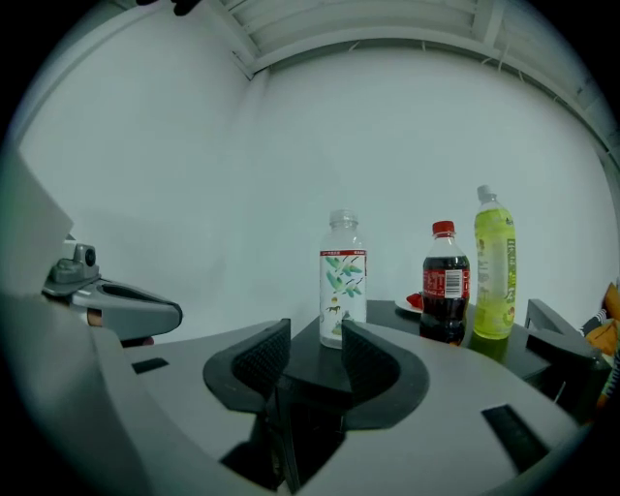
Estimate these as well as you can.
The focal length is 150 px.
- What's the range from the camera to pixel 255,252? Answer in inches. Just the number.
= 23.8
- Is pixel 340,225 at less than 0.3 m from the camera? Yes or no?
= yes
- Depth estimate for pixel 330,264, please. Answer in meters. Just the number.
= 0.172
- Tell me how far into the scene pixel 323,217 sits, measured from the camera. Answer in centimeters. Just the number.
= 52.7
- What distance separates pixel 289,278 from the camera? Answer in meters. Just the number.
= 0.545
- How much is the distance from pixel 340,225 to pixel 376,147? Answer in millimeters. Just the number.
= 516
